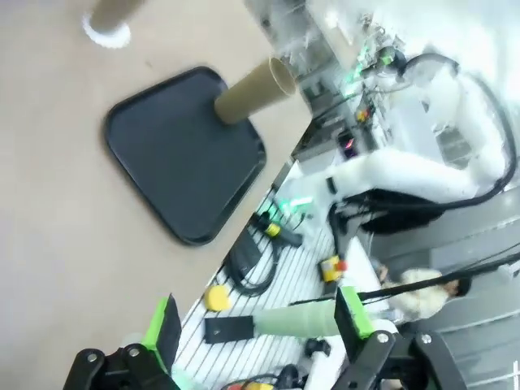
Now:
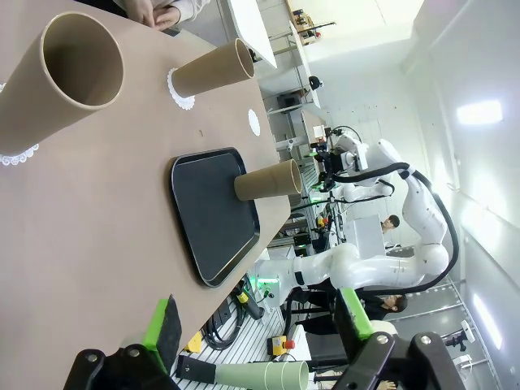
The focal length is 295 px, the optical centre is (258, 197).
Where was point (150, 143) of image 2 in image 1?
[72, 105]
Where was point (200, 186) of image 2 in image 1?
[160, 127]
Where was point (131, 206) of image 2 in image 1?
[60, 190]
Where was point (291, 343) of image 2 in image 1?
[343, 265]
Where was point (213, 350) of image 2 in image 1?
[248, 298]
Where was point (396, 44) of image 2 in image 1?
out of view
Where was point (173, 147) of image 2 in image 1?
[109, 95]
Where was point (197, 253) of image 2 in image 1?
[173, 210]
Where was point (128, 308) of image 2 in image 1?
[87, 308]
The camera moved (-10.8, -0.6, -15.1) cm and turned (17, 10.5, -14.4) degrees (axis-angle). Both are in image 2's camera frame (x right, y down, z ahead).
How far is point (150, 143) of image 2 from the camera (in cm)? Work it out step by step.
In image 1: (72, 105)
Lens distortion: too large to triangulate
Depth by eye ≈ 47.4 cm
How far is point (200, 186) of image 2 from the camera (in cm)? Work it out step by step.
In image 1: (160, 127)
Lens distortion: too large to triangulate
Depth by eye ≈ 59.7 cm
